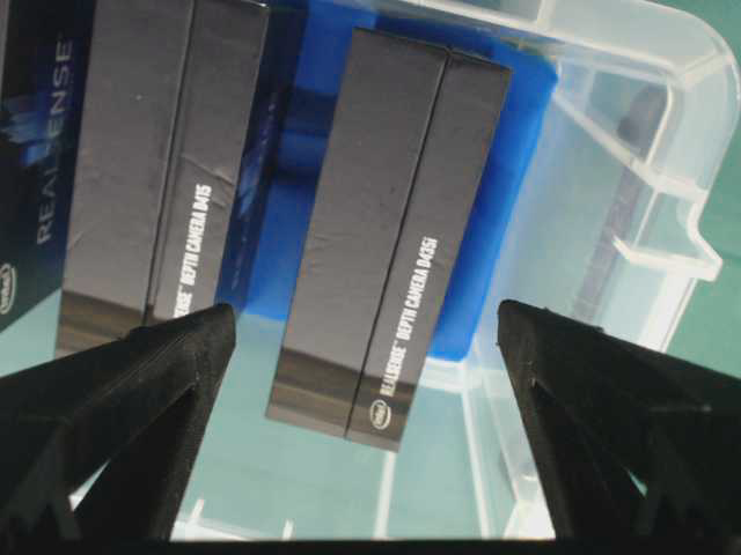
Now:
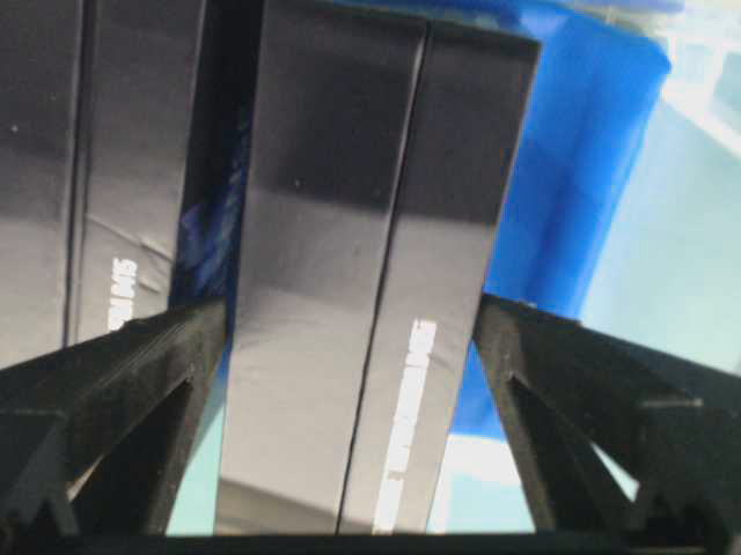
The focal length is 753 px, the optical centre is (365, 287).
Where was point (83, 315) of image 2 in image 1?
[172, 223]
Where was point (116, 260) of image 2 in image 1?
[198, 185]
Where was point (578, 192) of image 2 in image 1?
[500, 167]
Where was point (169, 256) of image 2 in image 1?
[233, 183]
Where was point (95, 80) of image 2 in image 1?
[195, 68]
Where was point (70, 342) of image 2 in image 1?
[160, 243]
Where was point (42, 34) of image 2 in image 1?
[164, 39]
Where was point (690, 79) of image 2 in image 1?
[568, 85]
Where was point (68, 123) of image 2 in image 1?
[175, 95]
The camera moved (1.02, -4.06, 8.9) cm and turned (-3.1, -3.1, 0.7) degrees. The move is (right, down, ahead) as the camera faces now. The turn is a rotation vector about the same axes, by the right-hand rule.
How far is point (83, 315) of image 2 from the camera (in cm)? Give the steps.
Match in image 1: (172, 223)
Lens distortion: small
With the camera's turn undone = (172, 223) rotated by (3.1, 3.1, -0.7) degrees = (213, 185)
Disparity in x = 213 - 83 = 130 px
Pixels from centre = 213 - 365 = -152 px
Depth = (focal length × move right - pixels from centre × move ahead) / disparity = (753 × 1.02 - (-152) × 8.9) / 130 = (768.06 - (-1352.8)) / 130 = 2120.86 / 130 = 16.3 cm
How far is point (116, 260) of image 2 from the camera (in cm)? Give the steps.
Match in image 1: (198, 185)
Lens distortion: small
With the camera's turn undone = (198, 185) rotated by (3.1, 3.1, -0.7) degrees = (238, 146)
Disparity in x = 238 - 116 = 122 px
Pixels from centre = 238 - 365 = -127 px
Depth = (focal length × move right - pixels from centre × move ahead) / disparity = (753 × 1.02 - (-127) × 8.9) / 122 = (768.06 - (-1130.3)) / 122 = 1898.36 / 122 = 15.6 cm
